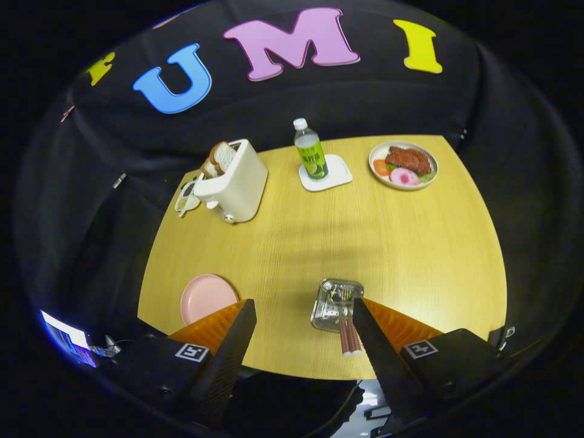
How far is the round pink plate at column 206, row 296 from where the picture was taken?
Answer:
~47.2cm
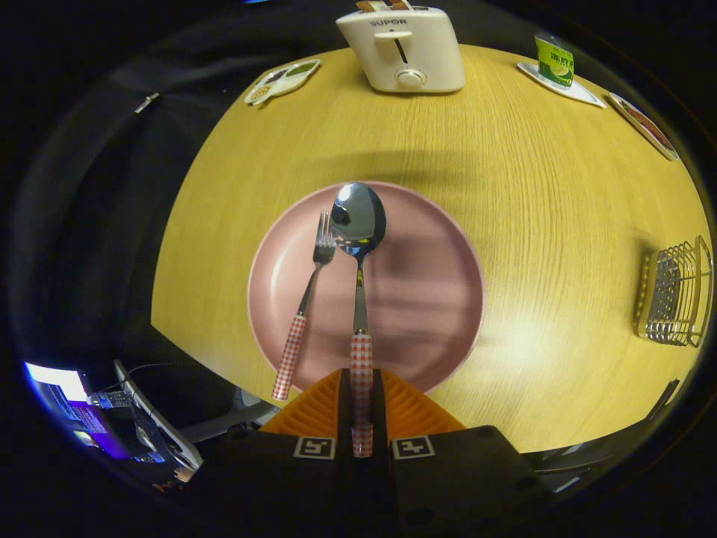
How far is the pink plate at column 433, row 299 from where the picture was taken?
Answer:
~18.9cm
